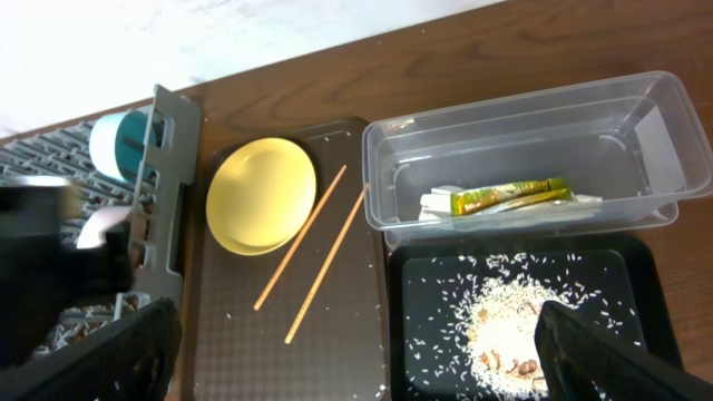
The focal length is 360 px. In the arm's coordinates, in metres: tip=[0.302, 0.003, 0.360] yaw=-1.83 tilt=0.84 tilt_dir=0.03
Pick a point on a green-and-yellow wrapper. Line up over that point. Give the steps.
Green-and-yellow wrapper: pixel (471, 201)
Spot straight below the gripper: (451, 337)
Gap right in the image ~ 0.040 m
Gap up in the image ~ 0.151 m
Image right, in the arm's axes = (cos(yaw), sin(yaw)) = (cos(-1.83), sin(-1.83)) = (-0.256, -0.967)
Image up, in the arm's axes = (-sin(yaw), cos(yaw)) = (0.967, -0.256)
Move = gap right * image right + gap up * image up = 0.040 * (-0.256, -0.967) + 0.151 * (0.967, -0.256) = (0.136, -0.077) m
Target = tip + move = (0.302, 0.003) + (0.136, -0.077) = (0.438, -0.074) m
Length of the move = sqrt(0.136**2 + (-0.077)**2) = 0.156 m
Lined up already (within 0.02 m)? 0.156 >= 0.02, so no
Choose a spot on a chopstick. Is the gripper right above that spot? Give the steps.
Chopstick: pixel (328, 193)
Spot straight below the gripper: (451, 337)
Gap right in the image ~ -0.158 m
Gap up in the image ~ 0.197 m
Image right, in the arm's axes = (cos(yaw), sin(yaw)) = (cos(-1.83), sin(-1.83)) = (-0.256, -0.967)
Image up, in the arm's axes = (-sin(yaw), cos(yaw)) = (0.967, -0.256)
Move = gap right * image right + gap up * image up = -0.158 * (-0.256, -0.967) + 0.197 * (0.967, -0.256) = (0.231, 0.102) m
Target = tip + move = (0.302, 0.003) + (0.231, 0.102) = (0.533, 0.105) m
Length of the move = sqrt(0.231**2 + 0.102**2) = 0.253 m
Lined up (within 0.02 m)? 0.253 >= 0.02, so no
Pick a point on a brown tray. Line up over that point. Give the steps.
Brown tray: pixel (325, 368)
Spot straight below the gripper: (451, 337)
Gap right in the image ~ -0.155 m
Gap up in the image ~ -0.037 m
Image right, in the arm's axes = (cos(yaw), sin(yaw)) = (cos(-1.83), sin(-1.83)) = (-0.256, -0.967)
Image up, in the arm's axes = (-sin(yaw), cos(yaw)) = (0.967, -0.256)
Move = gap right * image right + gap up * image up = -0.155 * (-0.256, -0.967) + (-0.037) * (0.967, -0.256) = (0.004, 0.159) m
Target = tip + move = (0.302, 0.003) + (0.004, 0.159) = (0.306, 0.162) m
Length of the move = sqrt(0.004**2 + 0.159**2) = 0.159 m
Lined up already (within 0.02 m)? 0.159 >= 0.02, so no
